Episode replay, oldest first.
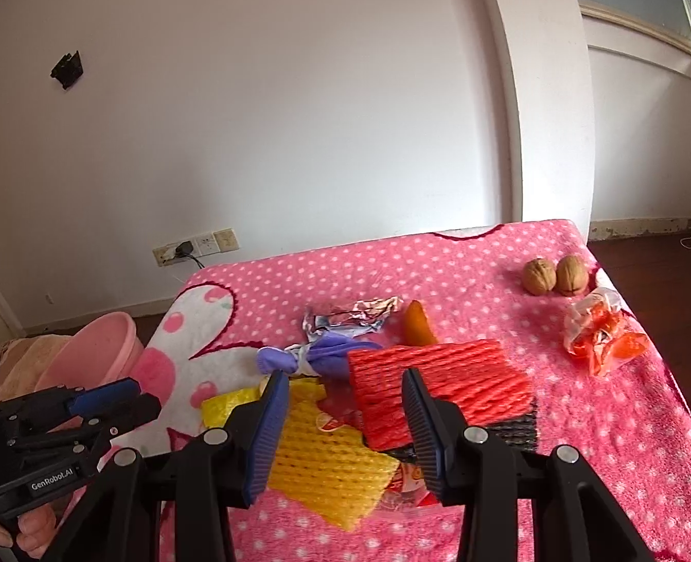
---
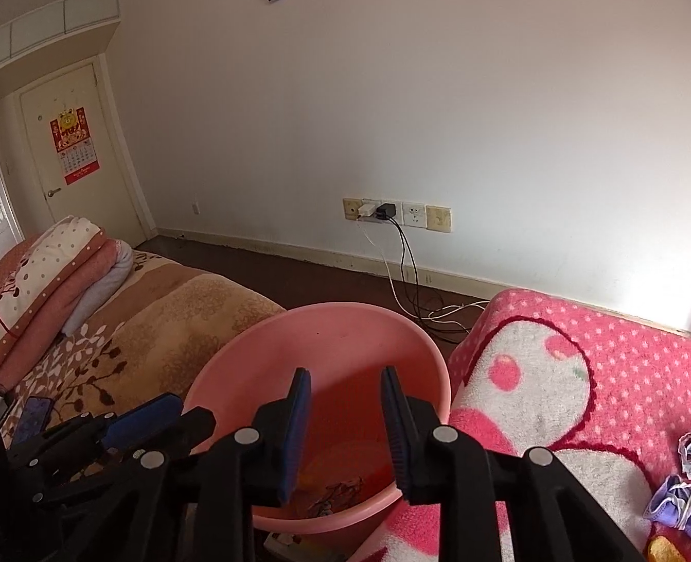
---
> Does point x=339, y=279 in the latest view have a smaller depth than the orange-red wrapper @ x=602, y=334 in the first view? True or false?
False
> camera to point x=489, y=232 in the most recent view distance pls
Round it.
~92 cm
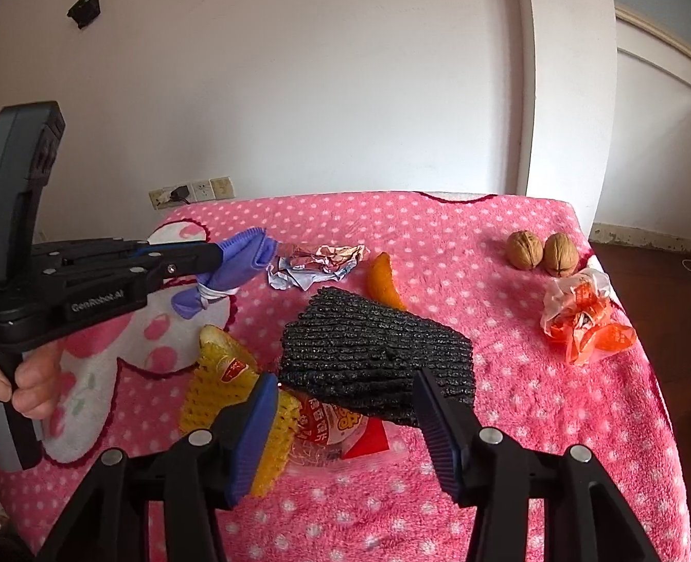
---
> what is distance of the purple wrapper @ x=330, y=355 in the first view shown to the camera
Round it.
~23 cm
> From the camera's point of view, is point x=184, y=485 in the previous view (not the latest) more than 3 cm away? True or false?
True
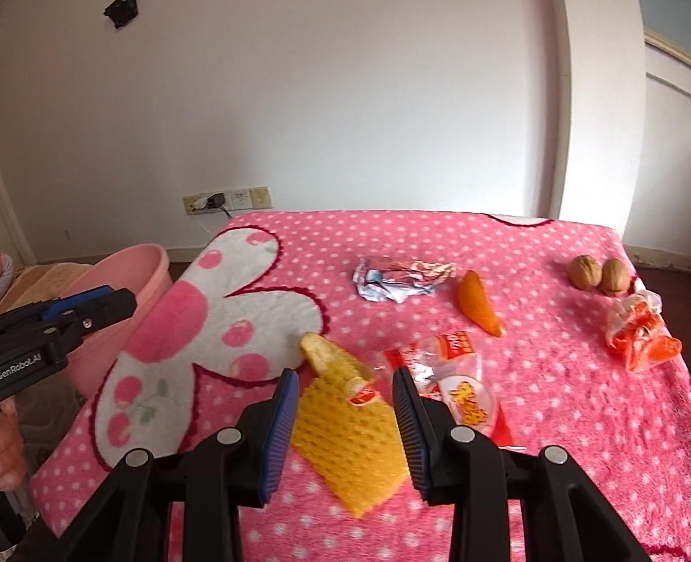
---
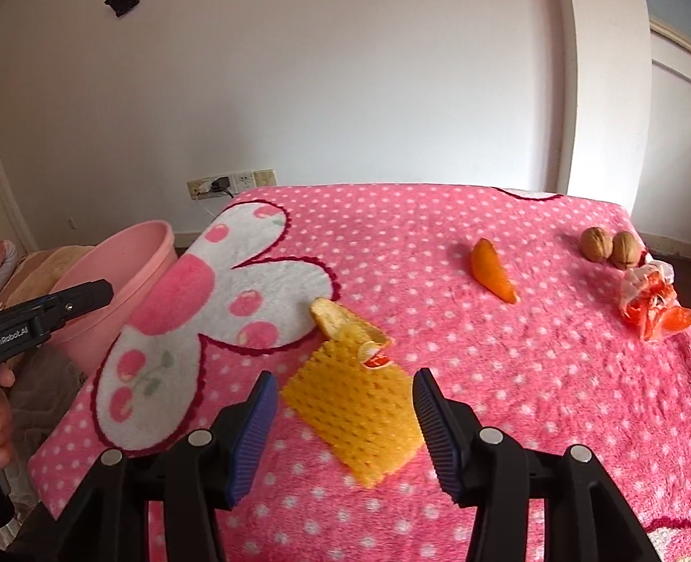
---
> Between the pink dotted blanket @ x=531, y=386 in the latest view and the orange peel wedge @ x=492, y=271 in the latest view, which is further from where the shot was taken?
The orange peel wedge
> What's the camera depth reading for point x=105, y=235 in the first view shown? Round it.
~116 cm
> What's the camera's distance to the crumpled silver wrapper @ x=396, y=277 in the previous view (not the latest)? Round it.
~26 cm
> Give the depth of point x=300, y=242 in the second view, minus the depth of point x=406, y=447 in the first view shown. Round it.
137 cm
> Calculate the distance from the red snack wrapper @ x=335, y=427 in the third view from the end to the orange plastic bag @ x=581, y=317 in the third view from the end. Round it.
~15 cm
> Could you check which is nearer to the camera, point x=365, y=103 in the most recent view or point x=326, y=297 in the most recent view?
Point x=326, y=297 in the most recent view
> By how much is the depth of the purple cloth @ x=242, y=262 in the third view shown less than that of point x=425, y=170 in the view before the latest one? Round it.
76 cm
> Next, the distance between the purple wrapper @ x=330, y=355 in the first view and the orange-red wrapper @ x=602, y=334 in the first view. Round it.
~20 cm
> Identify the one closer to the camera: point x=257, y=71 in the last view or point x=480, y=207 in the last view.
Point x=480, y=207 in the last view
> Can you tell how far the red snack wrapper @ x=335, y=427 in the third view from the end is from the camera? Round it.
~14 cm
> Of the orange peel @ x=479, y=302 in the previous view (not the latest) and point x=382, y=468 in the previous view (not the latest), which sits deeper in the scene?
The orange peel @ x=479, y=302 in the previous view (not the latest)
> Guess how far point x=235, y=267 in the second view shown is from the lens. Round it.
~168 cm
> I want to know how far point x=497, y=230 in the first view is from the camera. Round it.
~34 cm
